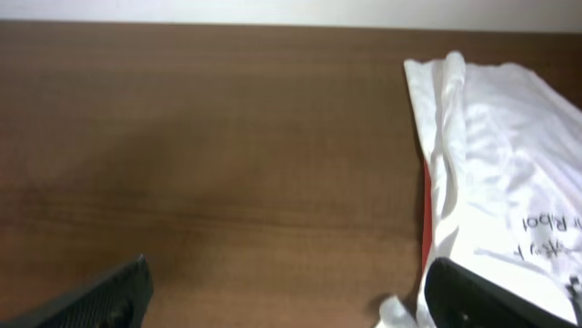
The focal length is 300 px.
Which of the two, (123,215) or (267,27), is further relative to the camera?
(267,27)

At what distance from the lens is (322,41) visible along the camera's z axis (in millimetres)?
538

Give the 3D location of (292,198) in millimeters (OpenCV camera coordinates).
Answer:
(5, 41, 345)

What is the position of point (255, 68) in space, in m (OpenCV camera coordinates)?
(-0.054, -0.156, 0.489)

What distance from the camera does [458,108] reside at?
40.2 cm

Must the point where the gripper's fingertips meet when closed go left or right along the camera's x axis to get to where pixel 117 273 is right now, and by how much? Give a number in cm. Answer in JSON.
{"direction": "left", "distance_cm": 4.5}

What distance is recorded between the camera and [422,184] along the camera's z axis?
356mm

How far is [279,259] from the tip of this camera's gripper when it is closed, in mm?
218

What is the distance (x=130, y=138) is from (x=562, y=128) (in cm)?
57.3

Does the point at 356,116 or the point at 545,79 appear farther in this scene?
the point at 545,79

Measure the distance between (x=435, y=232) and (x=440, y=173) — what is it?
0.080 meters

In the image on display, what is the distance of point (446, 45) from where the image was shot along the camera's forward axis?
53.4 centimetres

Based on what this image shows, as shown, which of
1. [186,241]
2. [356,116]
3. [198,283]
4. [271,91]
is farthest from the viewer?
[271,91]

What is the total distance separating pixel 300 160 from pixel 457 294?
0.995ft

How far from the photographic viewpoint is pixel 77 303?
0.207 ft

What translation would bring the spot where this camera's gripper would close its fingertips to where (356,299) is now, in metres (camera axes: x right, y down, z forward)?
(0.066, 0.095, 0.185)

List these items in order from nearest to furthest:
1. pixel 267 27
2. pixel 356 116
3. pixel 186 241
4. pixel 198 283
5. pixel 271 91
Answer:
pixel 198 283 < pixel 186 241 < pixel 356 116 < pixel 271 91 < pixel 267 27

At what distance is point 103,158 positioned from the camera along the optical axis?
37.8cm

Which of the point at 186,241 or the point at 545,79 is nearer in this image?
the point at 186,241

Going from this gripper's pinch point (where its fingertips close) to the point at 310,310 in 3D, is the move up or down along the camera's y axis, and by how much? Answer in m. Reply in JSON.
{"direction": "down", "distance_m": 0.103}

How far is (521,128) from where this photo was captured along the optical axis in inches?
14.93

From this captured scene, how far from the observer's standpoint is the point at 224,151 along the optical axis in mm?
386

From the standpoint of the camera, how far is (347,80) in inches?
18.54

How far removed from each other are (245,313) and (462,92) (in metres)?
0.408

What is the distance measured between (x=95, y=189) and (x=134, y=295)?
1.071 ft

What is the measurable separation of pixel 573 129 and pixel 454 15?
0.284 metres

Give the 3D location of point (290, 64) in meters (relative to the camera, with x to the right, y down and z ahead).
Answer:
(0.004, -0.166, 0.496)
